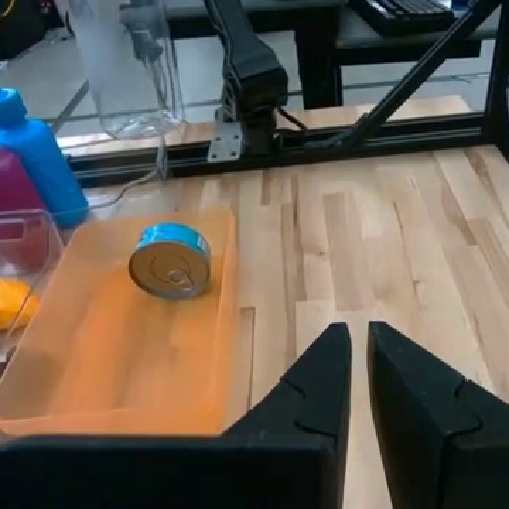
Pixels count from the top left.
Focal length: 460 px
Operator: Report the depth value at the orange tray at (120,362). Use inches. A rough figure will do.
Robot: 18 inches
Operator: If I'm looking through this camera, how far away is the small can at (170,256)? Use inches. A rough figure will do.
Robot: 19 inches
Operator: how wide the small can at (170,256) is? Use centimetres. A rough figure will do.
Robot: 8 centimetres
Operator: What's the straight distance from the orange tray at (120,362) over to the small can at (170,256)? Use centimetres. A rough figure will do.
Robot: 12 centimetres
